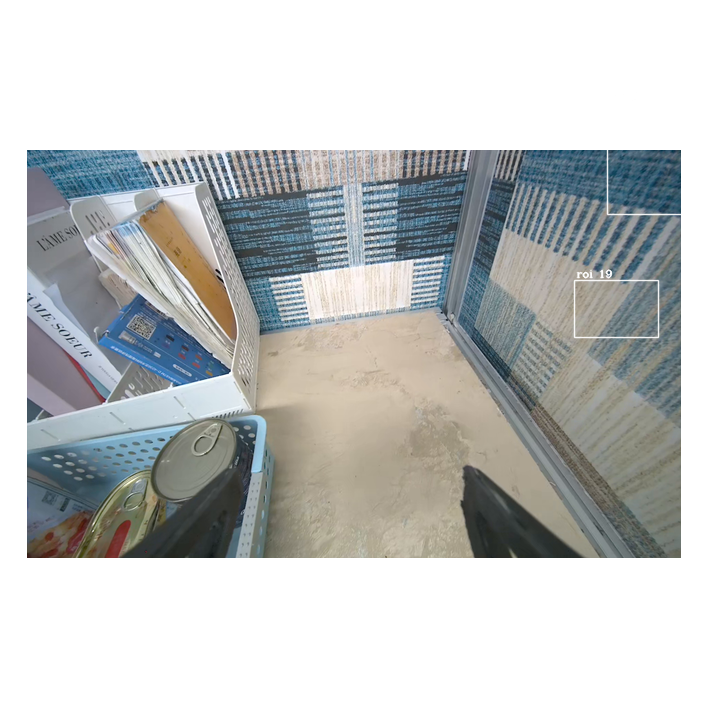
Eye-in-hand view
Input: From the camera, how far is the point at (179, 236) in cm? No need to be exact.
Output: Roughly 37 centimeters.
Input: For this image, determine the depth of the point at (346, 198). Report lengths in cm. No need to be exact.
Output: Around 44 centimeters.
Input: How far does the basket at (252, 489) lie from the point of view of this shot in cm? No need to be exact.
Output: Somewhere near 22 centimeters.
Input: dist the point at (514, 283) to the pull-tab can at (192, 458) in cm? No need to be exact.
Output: Just about 50 centimeters.
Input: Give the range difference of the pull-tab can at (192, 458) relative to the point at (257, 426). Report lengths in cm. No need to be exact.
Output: Close to -6 centimeters.
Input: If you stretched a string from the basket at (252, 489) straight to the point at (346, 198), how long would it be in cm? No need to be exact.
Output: approx 46 centimeters
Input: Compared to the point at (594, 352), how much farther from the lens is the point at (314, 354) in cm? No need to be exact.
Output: Roughly 19 centimeters.
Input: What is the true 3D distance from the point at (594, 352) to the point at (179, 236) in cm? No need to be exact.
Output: Somewhere around 61 centimeters.
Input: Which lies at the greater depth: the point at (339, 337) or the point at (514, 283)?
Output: The point at (339, 337), I'd say.
